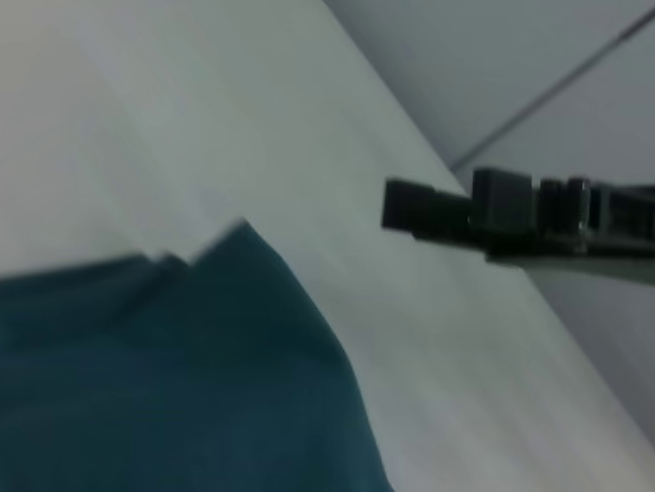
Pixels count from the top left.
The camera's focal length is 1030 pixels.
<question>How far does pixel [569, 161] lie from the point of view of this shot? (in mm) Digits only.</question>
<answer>811</answer>
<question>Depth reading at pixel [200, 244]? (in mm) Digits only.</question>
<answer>430</answer>
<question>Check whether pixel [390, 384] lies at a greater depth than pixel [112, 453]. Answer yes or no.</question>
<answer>yes</answer>
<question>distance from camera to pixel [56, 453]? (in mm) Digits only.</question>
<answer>283</answer>
